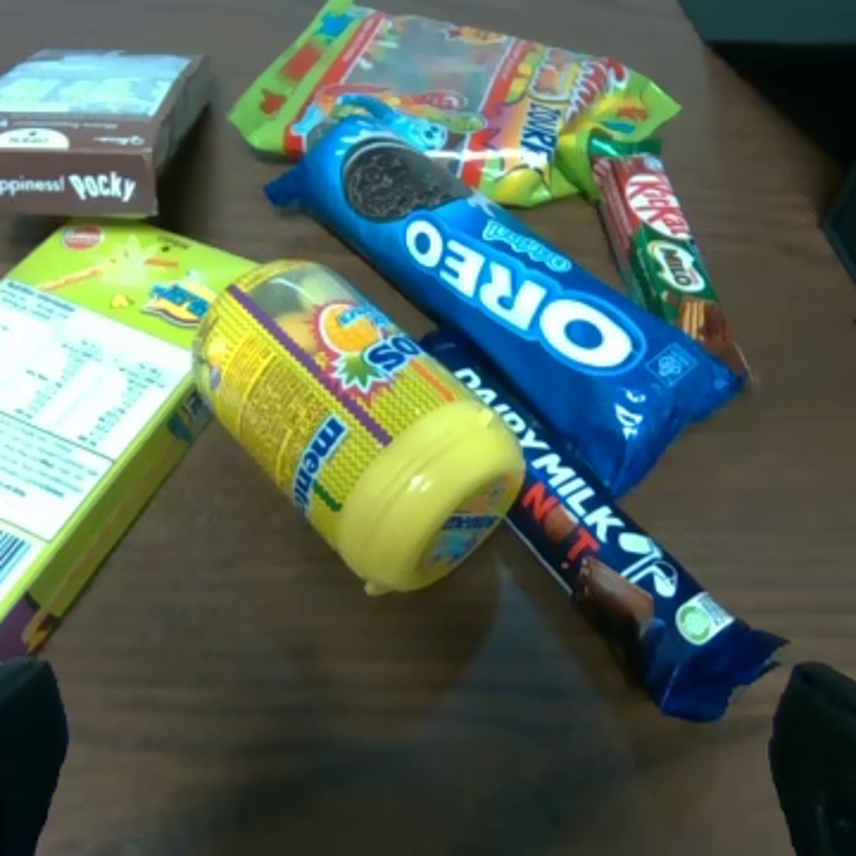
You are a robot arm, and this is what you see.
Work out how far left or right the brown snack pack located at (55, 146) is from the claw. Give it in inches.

Roughly 4.4 inches left for the brown snack pack located at (55, 146).

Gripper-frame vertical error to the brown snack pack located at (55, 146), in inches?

1.8 inches up in the tool frame.

